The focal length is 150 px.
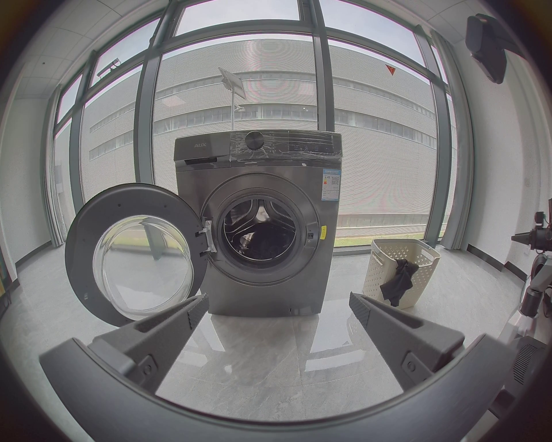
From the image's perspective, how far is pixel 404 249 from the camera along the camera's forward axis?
756 mm

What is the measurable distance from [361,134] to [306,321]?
1.371 metres

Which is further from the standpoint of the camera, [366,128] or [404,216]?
[404,216]

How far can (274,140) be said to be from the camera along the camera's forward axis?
443 millimetres

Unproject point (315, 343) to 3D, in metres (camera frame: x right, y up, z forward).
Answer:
(0.182, -0.554, 0.543)

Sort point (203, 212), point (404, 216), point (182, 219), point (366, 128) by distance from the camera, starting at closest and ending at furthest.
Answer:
point (182, 219)
point (203, 212)
point (366, 128)
point (404, 216)

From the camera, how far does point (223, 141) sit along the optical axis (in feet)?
1.439

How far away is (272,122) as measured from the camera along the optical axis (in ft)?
3.275

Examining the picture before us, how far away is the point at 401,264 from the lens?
52.7 cm

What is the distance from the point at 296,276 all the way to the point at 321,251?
15.1cm

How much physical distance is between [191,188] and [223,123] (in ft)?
2.711

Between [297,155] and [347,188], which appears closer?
[297,155]

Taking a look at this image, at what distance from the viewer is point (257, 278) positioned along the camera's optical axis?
1.979 feet

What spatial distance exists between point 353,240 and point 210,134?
1385 millimetres

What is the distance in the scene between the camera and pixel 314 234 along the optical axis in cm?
55.4

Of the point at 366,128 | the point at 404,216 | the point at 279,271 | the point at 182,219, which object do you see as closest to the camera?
the point at 182,219

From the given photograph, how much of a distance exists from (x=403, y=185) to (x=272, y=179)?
4.687ft

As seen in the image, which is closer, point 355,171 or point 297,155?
point 297,155

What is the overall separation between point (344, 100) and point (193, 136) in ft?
3.805

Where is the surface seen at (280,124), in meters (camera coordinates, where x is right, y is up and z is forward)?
(0.039, 0.725, 1.006)

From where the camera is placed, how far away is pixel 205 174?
470 millimetres

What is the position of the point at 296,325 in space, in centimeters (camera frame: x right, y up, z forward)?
(10.6, -52.0, 64.6)

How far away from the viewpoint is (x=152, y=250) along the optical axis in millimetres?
335
